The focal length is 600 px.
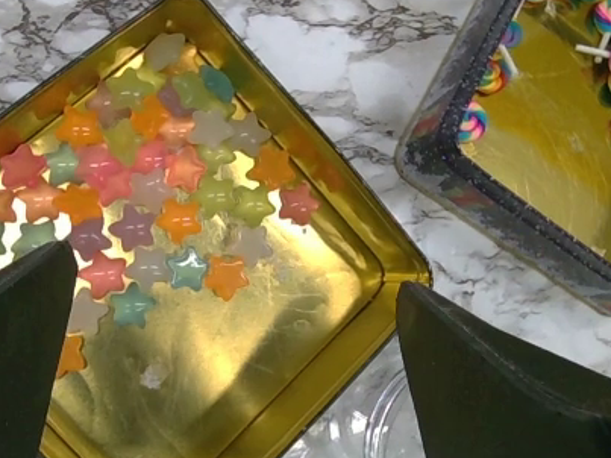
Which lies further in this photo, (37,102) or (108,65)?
(108,65)

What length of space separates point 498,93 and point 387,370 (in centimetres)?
16.7

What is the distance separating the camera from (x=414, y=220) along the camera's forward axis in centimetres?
32.6

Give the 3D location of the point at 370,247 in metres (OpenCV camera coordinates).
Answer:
(0.033, 0.010, 0.307)

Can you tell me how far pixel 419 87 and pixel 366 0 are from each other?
0.182ft

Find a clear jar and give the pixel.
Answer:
[373, 445]

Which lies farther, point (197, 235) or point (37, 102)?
point (197, 235)

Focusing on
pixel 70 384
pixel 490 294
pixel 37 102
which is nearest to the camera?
pixel 37 102

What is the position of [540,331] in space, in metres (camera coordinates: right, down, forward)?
(0.132, 0.058, 0.346)

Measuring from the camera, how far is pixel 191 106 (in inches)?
10.97

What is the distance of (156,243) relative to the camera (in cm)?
27.6

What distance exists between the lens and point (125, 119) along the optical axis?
0.27 metres

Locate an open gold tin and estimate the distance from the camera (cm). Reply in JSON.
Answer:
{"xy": [266, 414], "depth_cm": 28.4}

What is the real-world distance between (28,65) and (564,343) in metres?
0.32

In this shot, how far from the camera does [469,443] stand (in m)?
0.10

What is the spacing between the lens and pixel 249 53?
24.7 centimetres

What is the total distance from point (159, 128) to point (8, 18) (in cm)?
8.9

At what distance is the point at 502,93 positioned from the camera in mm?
344

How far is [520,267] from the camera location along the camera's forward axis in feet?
1.13
